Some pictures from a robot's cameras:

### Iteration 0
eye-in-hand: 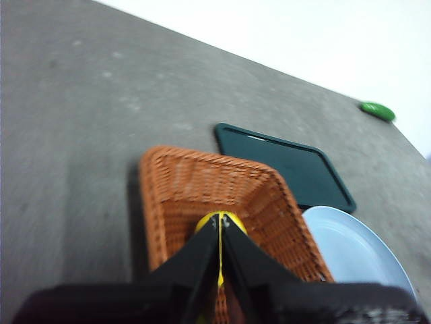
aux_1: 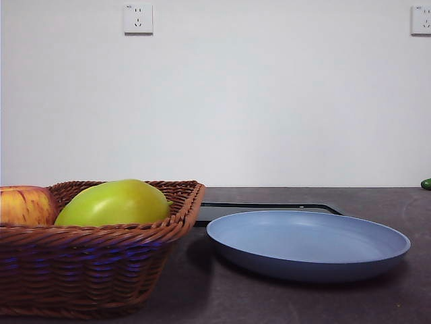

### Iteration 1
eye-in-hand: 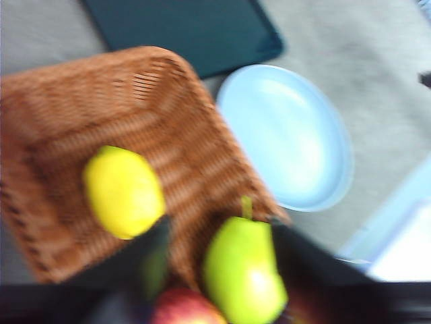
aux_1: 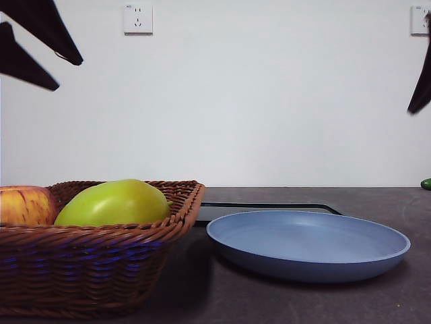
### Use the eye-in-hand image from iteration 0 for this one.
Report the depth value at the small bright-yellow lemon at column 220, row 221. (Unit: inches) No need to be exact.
5 inches

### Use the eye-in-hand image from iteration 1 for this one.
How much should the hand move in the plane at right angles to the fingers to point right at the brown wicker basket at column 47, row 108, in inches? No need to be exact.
left: 6 inches; up: 1 inch

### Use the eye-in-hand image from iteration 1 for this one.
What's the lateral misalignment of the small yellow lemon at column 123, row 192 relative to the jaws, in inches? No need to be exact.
left: 3 inches

